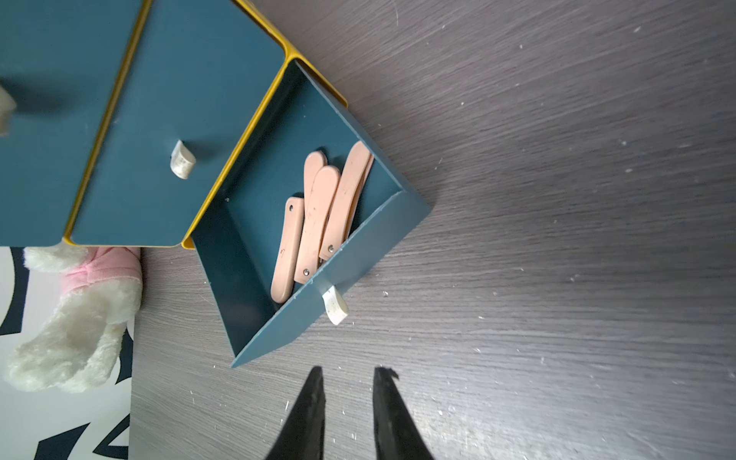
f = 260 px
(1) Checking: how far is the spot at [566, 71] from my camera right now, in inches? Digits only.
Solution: 6.1
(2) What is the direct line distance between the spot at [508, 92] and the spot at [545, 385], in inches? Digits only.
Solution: 6.7
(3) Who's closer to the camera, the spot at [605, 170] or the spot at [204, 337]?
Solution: spot at [605, 170]
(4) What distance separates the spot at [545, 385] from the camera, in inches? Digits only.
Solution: 5.8
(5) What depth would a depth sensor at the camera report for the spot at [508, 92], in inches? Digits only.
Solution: 6.7
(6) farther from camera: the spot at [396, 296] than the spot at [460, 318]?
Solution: Yep.
